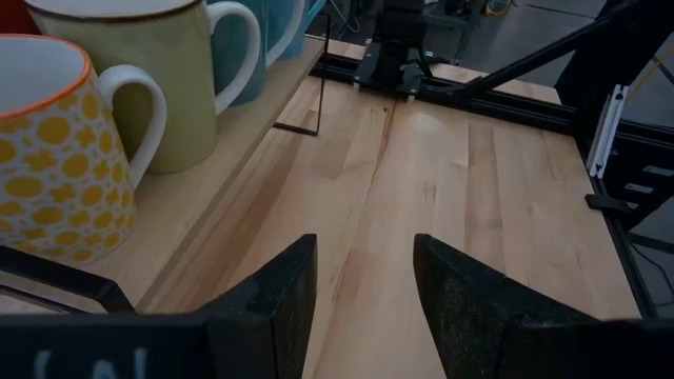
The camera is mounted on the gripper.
1. does the yellow-dotted mug at 68,177 fall within 0.1 m of gripper tips
No
2. How long is a straight line from the fingertips to the light blue mug at 228,40?
0.224 m
